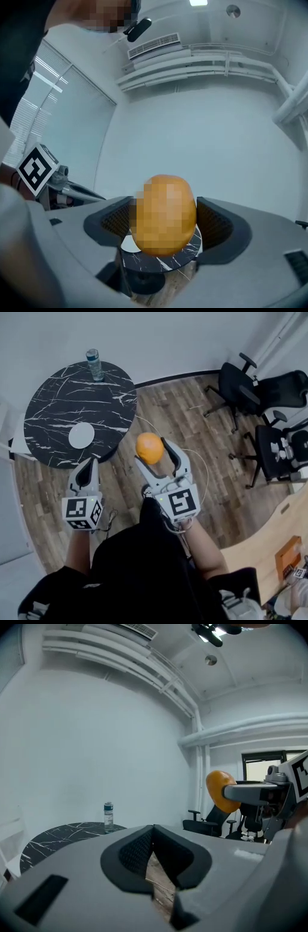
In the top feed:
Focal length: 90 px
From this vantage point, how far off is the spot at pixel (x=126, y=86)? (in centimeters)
Roughly 164.3 cm.
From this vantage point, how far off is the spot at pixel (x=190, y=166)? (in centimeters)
Roughly 107.3 cm.
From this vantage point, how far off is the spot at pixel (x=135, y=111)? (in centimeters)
Roughly 181.7 cm.
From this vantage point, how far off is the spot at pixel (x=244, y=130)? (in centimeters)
Roughly 83.7 cm.
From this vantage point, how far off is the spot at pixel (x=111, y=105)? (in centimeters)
Roughly 165.5 cm.
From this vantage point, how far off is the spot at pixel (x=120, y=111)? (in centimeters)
Roughly 183.0 cm.
